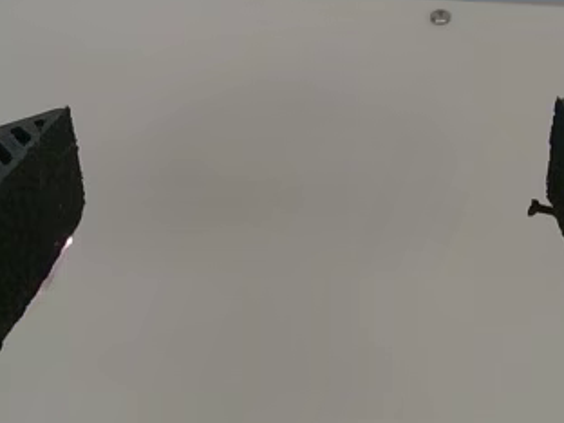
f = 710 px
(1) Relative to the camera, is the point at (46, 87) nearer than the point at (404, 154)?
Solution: No.
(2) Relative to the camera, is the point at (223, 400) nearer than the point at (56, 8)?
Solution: Yes.
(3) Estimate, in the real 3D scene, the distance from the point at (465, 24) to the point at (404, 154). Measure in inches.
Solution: 4.5 inches.
